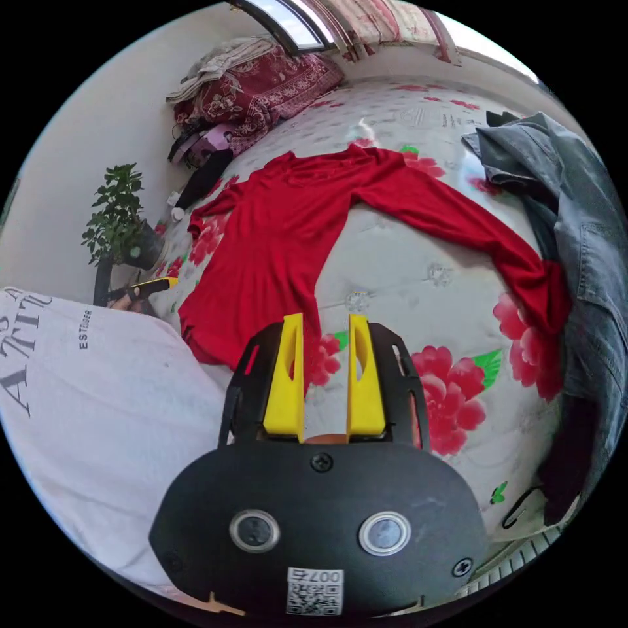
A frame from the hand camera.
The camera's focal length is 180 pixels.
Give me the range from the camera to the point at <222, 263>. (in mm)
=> 386 mm
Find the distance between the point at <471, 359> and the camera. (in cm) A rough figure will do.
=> 17 cm
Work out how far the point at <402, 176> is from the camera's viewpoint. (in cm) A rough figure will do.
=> 27 cm
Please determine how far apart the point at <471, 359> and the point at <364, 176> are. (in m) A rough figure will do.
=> 0.37 m
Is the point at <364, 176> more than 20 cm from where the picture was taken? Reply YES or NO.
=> YES
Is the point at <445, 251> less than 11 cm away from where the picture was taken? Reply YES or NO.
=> NO
